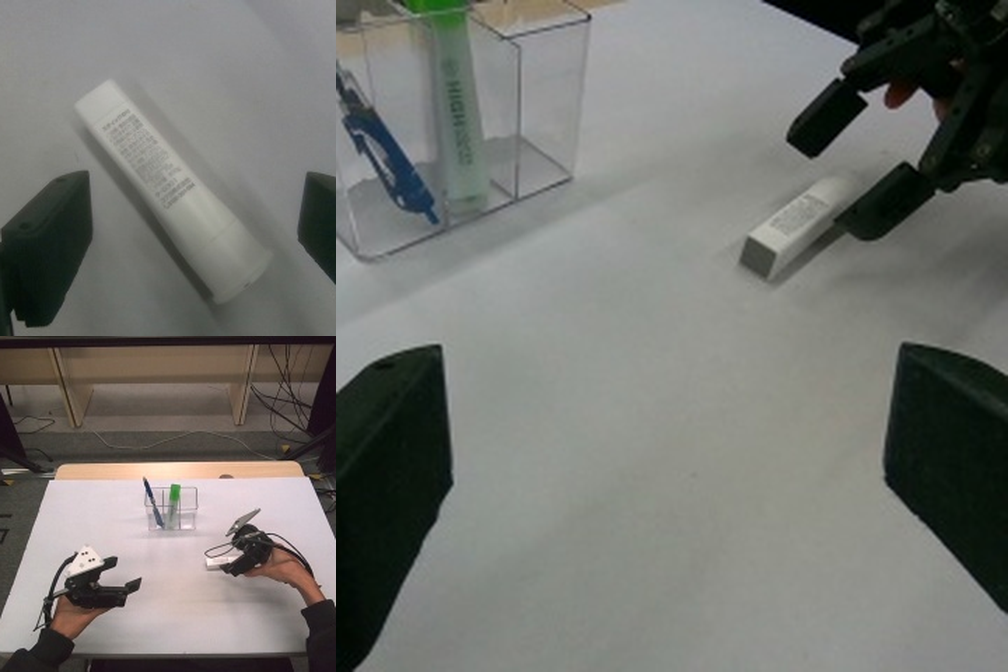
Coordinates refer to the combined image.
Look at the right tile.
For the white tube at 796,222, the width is 2.3 centimetres.
